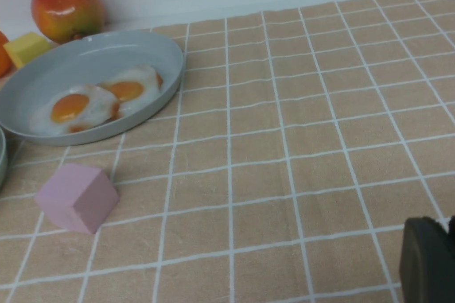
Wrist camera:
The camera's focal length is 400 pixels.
<question>the pink block, width
(in cm)</question>
<answer>4.7</answer>
<question>How far off is the pink block from whoever took this picture (cm)?</question>
<answer>27.0</answer>
